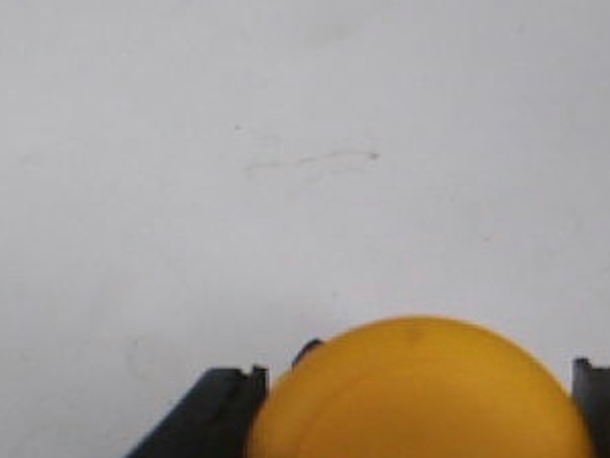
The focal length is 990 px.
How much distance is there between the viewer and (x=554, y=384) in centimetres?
10.8

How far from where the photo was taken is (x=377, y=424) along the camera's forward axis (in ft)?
0.338

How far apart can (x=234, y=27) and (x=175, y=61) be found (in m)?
0.013

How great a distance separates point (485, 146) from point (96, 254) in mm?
75

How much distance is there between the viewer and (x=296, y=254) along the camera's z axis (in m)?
0.183

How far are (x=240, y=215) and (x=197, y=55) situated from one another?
0.033 m

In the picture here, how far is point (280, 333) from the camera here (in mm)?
179

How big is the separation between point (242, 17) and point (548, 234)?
72 mm

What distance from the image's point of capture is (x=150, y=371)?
17.7cm

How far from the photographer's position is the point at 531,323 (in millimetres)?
181

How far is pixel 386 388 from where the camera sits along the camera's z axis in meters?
0.104

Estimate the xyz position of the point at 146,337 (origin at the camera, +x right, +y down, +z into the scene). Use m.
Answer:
(-0.027, 0.019, 0.178)

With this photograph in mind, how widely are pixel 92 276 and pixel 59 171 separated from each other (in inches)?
0.80

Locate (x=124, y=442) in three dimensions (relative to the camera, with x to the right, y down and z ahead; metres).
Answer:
(-0.030, 0.036, 0.174)

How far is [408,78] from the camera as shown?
7.58 inches

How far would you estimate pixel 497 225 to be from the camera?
186mm

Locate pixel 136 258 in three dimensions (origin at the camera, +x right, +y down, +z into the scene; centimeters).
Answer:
(-3.0, 0.5, 18.2)
